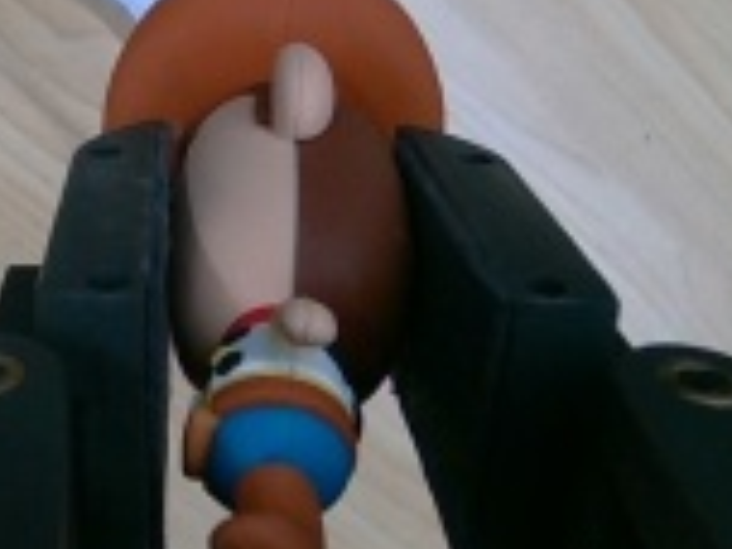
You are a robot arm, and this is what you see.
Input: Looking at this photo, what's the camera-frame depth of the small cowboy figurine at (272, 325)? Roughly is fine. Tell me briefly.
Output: Looks like 9cm.
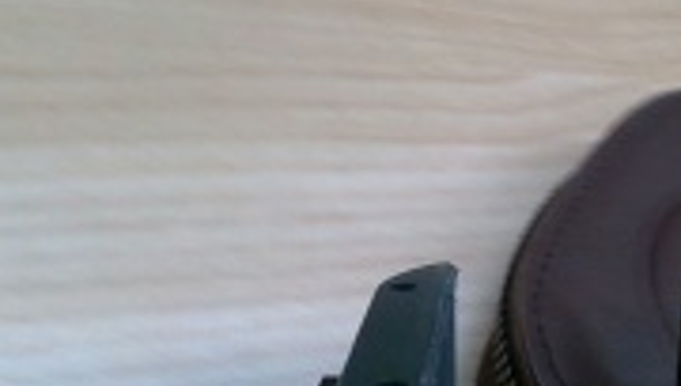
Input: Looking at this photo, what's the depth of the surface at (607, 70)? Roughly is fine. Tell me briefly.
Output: Looks like 20cm.
